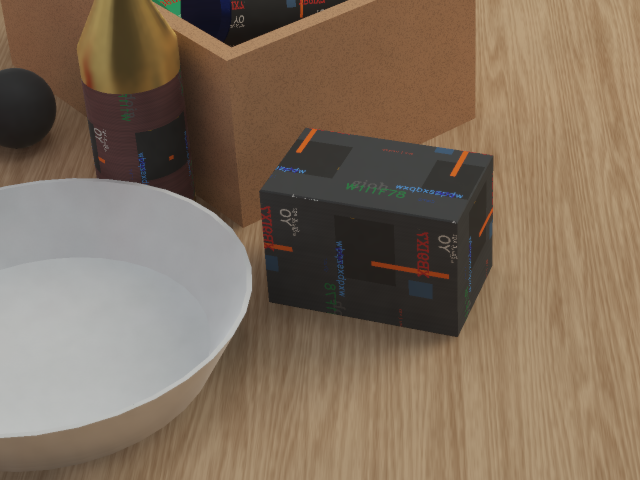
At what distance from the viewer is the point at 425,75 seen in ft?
3.474

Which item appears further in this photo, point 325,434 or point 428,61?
point 428,61

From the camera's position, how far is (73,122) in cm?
113.5

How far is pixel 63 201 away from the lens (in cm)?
98.6

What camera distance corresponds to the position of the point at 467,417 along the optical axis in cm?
85.2

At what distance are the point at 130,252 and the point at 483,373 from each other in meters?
0.239

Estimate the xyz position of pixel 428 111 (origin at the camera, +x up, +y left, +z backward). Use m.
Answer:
(0.087, -0.073, -1.076)

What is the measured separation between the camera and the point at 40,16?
44.70 inches

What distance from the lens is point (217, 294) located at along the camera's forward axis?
926mm

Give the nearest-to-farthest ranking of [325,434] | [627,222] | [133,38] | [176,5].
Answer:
[325,434] < [133,38] < [627,222] < [176,5]

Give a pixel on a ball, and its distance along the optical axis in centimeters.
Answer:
(24, 108), 107.4 centimeters

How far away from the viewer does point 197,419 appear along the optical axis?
863 mm

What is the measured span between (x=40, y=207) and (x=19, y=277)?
46mm

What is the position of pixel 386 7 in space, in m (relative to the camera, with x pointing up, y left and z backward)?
(0.147, -0.042, -1.009)

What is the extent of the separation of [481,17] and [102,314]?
1.462 feet

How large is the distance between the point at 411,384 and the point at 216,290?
0.432 feet

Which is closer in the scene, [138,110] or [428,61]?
[138,110]

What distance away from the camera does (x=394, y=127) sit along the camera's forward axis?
41.79 inches
